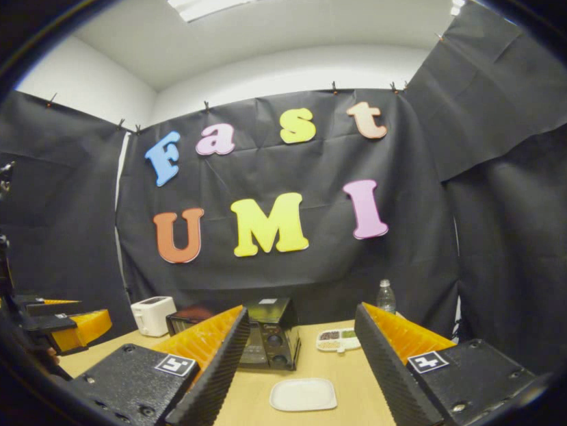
Along the camera's viewing axis, the spot at pixel (286, 162) is 118.1 centimeters out.
The spot at pixel (307, 60) and the spot at pixel (381, 192) are 188.9 centimeters apart.
A straight line from the spot at pixel (398, 86) to the spot at pixel (341, 244) would be 145.1 centimeters long.
